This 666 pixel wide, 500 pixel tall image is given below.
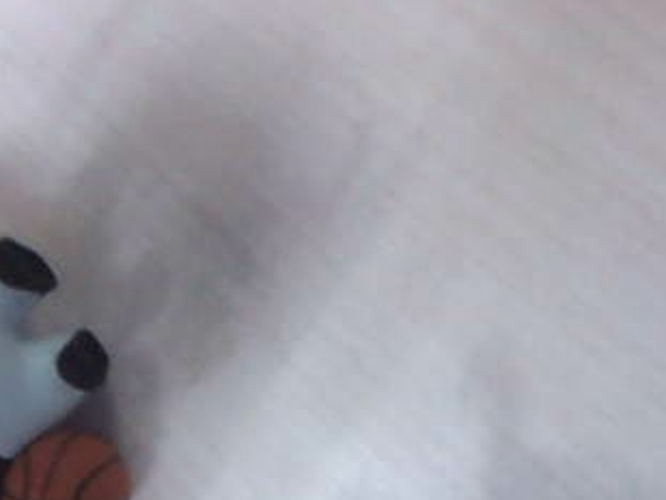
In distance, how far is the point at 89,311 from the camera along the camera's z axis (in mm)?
144

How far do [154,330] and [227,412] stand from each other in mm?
16

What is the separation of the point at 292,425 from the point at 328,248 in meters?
0.02

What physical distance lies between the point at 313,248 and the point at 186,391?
0.03 metres

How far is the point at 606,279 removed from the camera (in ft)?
0.39

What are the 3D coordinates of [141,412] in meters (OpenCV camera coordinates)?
(-0.026, 0.023, 0.139)

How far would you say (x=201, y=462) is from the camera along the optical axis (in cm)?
13.5

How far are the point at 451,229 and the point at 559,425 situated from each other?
0.03 metres

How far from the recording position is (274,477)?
13.1 cm

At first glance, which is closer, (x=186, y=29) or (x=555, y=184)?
(x=555, y=184)

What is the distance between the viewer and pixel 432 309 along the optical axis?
0.415 ft

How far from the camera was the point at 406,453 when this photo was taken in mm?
126

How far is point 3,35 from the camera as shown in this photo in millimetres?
153

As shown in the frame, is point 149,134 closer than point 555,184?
No

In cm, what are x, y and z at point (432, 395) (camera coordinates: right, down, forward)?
(1.3, 1.9, 12.5)

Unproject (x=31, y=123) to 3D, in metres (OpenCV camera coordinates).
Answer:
(-0.043, -0.018, 0.150)

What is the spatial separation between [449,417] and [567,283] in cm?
2.3

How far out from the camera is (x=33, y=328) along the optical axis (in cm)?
14.6

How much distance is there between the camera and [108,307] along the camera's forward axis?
0.468ft

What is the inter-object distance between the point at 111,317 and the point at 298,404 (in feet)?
0.10
